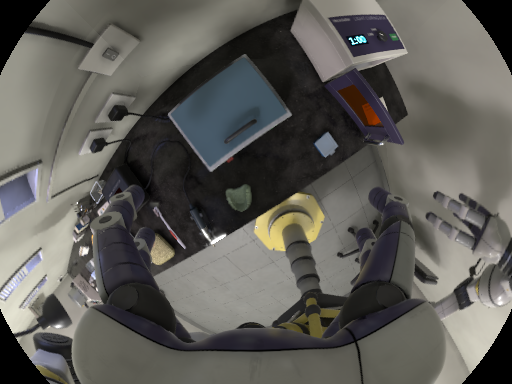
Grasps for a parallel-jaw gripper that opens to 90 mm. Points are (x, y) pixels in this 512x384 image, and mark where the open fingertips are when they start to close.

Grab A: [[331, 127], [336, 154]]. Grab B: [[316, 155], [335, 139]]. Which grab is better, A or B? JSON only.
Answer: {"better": "B", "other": "slips"}

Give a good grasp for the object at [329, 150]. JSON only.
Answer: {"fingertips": [[316, 134], [331, 153]]}

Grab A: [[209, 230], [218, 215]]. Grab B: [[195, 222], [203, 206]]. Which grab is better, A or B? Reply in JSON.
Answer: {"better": "B", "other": "finger_hits_object"}

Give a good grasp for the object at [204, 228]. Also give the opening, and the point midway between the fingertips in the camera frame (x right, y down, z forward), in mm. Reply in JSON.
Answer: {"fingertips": [[195, 224], [210, 217]], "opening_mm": 61, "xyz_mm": [-165, 92, 507]}

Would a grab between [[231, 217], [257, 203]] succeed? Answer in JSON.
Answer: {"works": false, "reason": "slips"}

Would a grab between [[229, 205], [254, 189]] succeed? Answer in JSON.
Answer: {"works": true}

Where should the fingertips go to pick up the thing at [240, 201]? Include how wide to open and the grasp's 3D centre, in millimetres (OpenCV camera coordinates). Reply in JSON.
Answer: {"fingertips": [[227, 201], [254, 192]], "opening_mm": 84, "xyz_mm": [-44, 15, 480]}

